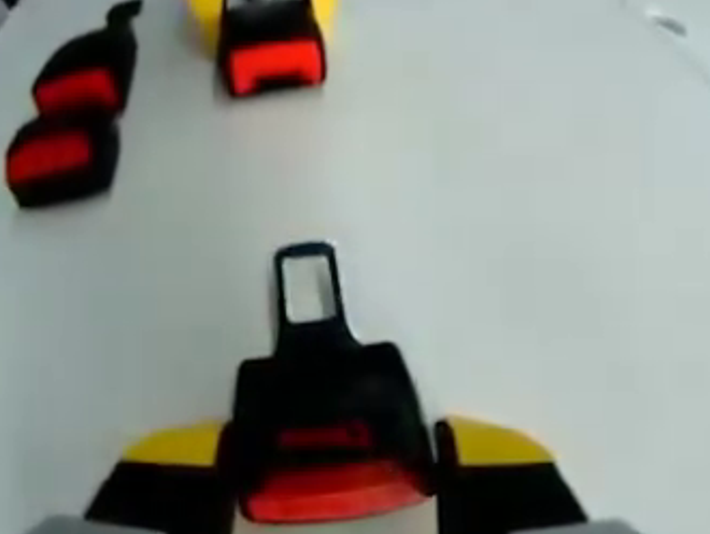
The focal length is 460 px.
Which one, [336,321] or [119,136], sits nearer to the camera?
[336,321]

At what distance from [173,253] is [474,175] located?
0.430ft

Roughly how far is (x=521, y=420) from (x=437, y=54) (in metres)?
0.203

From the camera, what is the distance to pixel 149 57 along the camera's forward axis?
0.786ft

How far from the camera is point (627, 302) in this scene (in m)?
0.162

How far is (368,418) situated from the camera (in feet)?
0.367

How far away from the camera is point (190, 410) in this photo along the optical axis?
5.38 inches

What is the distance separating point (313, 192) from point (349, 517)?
0.414 feet

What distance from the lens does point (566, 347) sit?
15.2 centimetres

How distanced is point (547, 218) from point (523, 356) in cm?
6.5

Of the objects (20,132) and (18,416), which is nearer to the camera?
(18,416)

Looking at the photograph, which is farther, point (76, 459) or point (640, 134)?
point (640, 134)

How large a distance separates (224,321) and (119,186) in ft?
0.288

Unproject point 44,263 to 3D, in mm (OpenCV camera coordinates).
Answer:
(-132, 1, 161)

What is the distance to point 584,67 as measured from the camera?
9.75 inches

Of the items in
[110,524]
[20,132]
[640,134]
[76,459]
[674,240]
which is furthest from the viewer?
[640,134]

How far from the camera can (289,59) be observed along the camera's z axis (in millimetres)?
197

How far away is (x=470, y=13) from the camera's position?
0.901 ft

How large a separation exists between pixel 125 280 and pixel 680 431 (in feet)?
0.735

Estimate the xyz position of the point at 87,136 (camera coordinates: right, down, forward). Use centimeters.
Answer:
(-11.1, -5.3, 15.9)

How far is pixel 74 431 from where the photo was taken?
0.128 m

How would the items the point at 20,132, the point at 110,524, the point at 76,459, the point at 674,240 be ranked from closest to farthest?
the point at 110,524 < the point at 76,459 < the point at 20,132 < the point at 674,240

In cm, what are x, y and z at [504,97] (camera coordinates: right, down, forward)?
(8.2, -8.9, 22.4)
